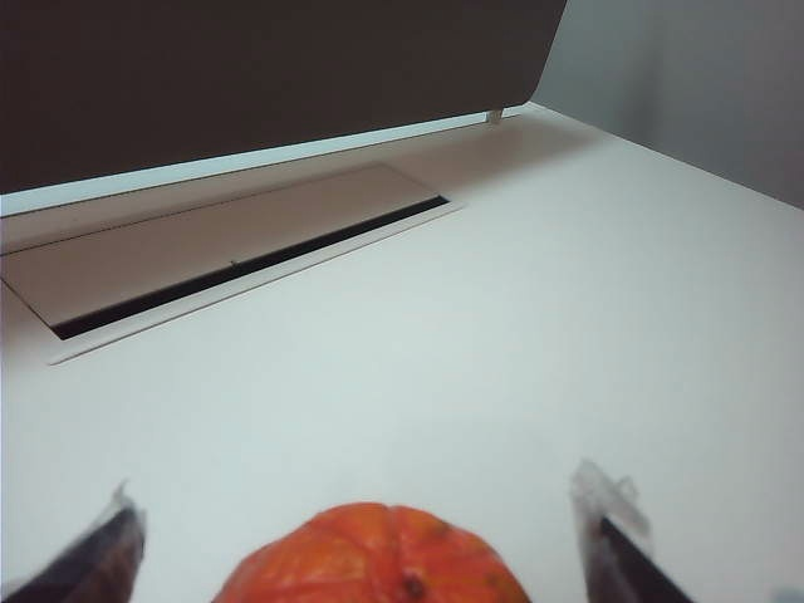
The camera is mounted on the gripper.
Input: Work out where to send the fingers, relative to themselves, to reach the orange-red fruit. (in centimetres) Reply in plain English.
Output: Looks like 0.0 cm to the right, 0.8 cm down and 0.2 cm forward.
